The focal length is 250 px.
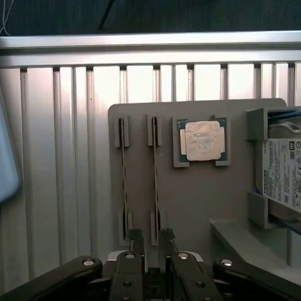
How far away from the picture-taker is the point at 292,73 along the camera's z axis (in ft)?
1.00

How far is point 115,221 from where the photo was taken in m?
0.29

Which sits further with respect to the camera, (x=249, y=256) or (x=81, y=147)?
(x=81, y=147)

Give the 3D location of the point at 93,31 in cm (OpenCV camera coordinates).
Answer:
(-25.2, -52.7, 108.2)

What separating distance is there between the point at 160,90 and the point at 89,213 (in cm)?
17.2

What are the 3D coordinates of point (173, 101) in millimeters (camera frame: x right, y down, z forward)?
(27, -59, 298)

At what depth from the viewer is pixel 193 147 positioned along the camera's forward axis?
0.912 feet

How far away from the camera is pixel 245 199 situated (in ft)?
0.97

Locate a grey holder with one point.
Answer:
[198,207]

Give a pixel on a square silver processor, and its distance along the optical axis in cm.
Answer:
[202, 141], 27.8 cm

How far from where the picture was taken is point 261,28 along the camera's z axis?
112.0 cm

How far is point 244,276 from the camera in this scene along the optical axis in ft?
0.30

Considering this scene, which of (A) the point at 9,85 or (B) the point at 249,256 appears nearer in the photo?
(B) the point at 249,256

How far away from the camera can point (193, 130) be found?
277 millimetres

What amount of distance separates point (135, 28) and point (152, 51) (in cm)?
89.8

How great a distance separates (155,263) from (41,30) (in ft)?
3.75

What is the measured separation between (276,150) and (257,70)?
0.371 ft

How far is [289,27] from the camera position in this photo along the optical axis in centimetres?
113.1

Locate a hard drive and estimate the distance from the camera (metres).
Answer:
(288,175), 0.226 metres

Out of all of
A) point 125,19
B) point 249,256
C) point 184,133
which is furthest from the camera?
point 125,19
